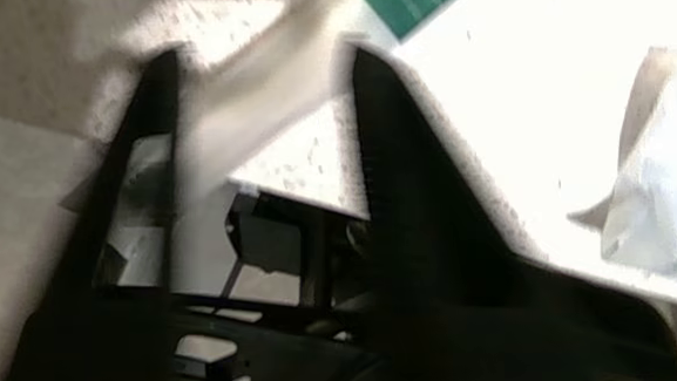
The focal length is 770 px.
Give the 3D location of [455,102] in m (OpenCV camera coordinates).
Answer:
(0.041, -0.033, 0.285)

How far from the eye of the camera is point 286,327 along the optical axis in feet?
1.423

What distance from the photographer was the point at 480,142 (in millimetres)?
297

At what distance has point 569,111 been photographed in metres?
0.298

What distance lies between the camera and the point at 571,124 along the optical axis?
30.1 centimetres

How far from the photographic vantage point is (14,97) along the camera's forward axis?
25.0cm

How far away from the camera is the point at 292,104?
0.268 m

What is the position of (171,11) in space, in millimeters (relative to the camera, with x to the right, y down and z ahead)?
(-55, -59, 244)

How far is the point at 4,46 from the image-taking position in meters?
0.239

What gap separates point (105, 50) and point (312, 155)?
8.6 cm

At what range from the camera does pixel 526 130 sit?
0.299 m

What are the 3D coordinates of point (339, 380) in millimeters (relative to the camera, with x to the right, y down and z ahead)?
(-2, 107, 457)

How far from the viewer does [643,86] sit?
0.297 meters
